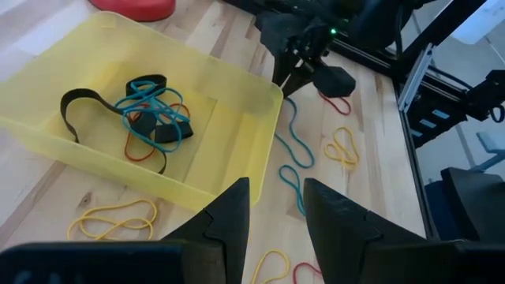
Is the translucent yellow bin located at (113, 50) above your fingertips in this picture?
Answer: Yes.
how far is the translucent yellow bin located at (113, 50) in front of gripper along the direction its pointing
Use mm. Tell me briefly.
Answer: Still 276 mm.
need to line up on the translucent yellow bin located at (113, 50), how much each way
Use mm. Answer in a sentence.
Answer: You'd go 207 mm to the left and 57 mm up.
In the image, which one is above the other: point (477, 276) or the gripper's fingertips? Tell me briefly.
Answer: In the image, the gripper's fingertips are above point (477, 276).
